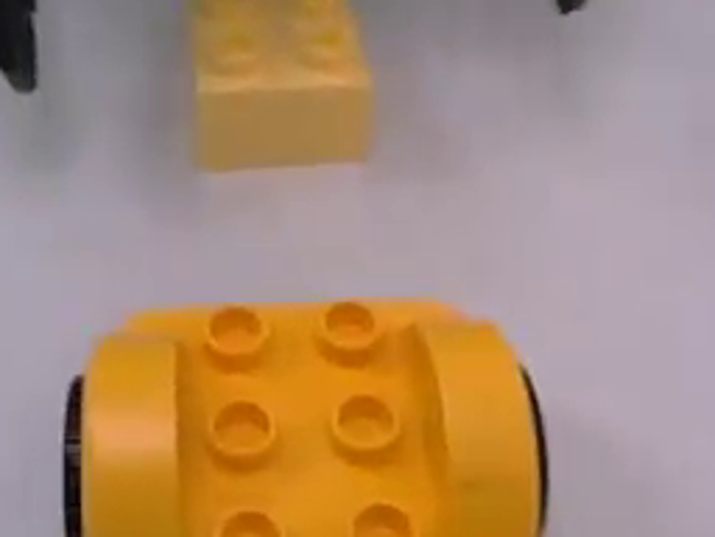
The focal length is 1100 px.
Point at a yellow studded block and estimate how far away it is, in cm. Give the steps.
Position in the image: (286, 99)
Opposite edges: (197, 77), (367, 66)
Apparent span = √((367 - 197)² + (77 - 66)²) = 170 px
True span ≈ 3.1 cm
Distance from the camera = focal length · true span / apparent span = 1100 · 3.1 / 170 = 20.1 cm
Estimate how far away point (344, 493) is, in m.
0.137
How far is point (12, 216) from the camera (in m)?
0.197
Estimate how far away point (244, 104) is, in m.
0.196
